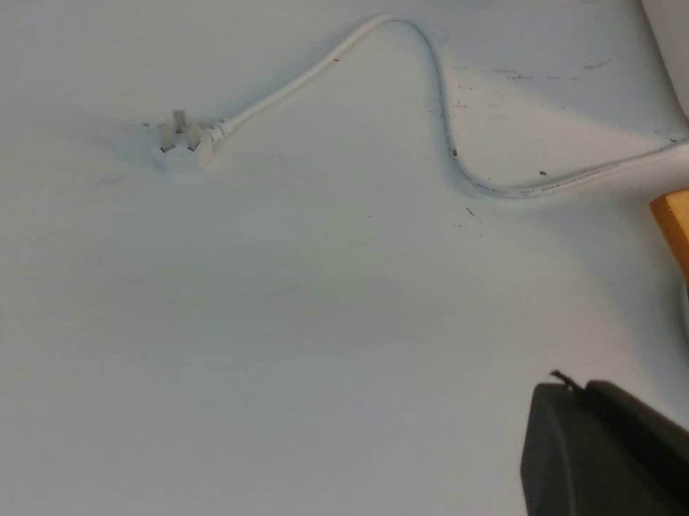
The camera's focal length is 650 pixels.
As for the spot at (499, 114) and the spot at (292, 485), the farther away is the spot at (499, 114).
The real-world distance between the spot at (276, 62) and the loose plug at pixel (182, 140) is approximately 4 inches.
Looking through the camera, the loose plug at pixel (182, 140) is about 16 inches away.
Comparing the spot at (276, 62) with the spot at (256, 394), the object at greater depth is the spot at (276, 62).
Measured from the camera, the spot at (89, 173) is 16 inches away.
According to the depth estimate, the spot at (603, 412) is 4 inches from the camera.
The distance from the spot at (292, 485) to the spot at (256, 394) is 2 inches.
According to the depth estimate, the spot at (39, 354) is 14 inches from the camera.
